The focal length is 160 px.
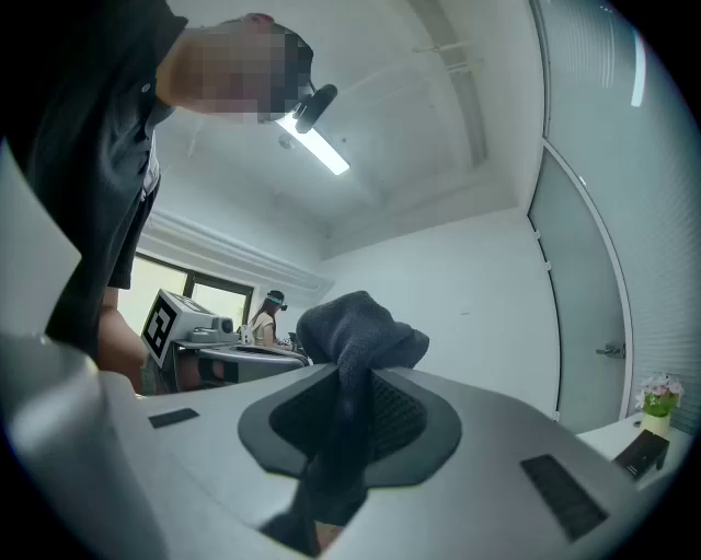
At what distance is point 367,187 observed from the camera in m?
2.235

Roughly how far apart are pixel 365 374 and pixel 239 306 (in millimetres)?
2764

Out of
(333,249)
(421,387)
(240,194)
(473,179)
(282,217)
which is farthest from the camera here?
(333,249)

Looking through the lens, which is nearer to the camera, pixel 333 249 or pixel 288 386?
pixel 288 386

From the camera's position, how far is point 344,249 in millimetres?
2851

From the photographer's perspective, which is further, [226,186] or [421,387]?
[226,186]

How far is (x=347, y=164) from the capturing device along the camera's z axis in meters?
1.482

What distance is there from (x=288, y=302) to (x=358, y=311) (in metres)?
2.687

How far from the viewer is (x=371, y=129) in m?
1.640

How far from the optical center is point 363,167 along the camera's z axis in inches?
85.03

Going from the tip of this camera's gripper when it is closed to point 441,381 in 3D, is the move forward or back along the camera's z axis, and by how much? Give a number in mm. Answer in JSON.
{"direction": "back", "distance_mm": 38}

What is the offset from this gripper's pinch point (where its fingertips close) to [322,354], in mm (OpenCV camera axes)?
(-15, 4, 11)

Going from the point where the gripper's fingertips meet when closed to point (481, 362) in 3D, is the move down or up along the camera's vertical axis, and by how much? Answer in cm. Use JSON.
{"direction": "down", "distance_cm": 73.0}

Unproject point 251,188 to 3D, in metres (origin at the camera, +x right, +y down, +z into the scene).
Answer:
(-1.594, -1.437, 2.192)

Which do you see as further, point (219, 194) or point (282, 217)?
point (282, 217)

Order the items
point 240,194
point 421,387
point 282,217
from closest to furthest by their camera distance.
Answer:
point 421,387
point 240,194
point 282,217

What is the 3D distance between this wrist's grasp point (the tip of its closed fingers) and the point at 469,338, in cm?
177.3

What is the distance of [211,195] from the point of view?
5.763 feet

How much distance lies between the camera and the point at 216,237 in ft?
5.361

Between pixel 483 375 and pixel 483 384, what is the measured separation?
0.085 m

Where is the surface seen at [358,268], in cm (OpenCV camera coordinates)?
(10.3, -16.3, 250.9)

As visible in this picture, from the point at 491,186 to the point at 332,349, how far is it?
258.1cm

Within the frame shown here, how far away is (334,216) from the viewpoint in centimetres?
300.7

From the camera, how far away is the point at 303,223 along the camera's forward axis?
113.62 inches

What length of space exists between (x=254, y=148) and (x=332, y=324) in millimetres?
2796

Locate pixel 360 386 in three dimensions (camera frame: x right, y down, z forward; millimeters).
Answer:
(6, 69, 96)

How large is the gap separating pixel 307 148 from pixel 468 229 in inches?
74.62
